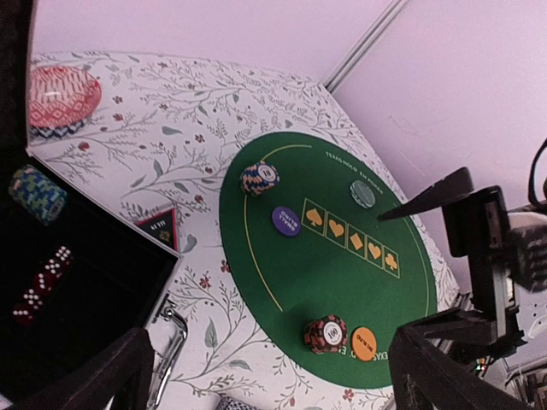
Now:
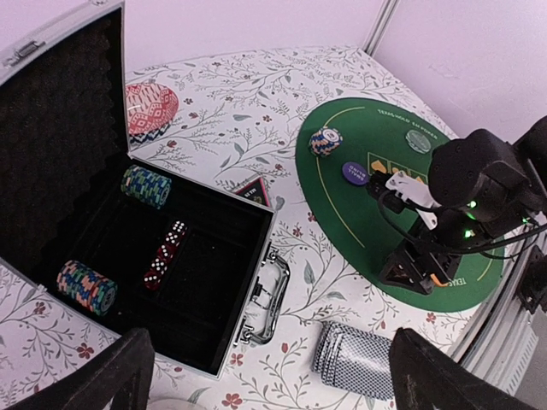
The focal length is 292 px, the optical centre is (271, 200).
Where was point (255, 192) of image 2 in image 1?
[164, 226]
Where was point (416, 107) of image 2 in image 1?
[367, 156]
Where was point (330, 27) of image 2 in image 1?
[296, 54]
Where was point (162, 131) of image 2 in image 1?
[73, 130]
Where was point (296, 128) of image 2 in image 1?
[229, 156]
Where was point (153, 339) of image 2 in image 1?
[15, 388]
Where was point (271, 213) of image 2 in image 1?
[175, 258]
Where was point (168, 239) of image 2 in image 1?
[48, 267]
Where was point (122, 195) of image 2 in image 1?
[9, 199]
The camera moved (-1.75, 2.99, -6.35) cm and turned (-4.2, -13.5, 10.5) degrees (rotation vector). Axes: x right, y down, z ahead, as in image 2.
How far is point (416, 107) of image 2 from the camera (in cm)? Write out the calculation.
In image 1: (367, 156)
Lens distortion: too large to triangulate
Depth by eye ≈ 66.6 cm
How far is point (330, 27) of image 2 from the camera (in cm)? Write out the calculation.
In image 1: (296, 54)
Lens distortion: too large to triangulate
Depth by eye ≈ 69.1 cm
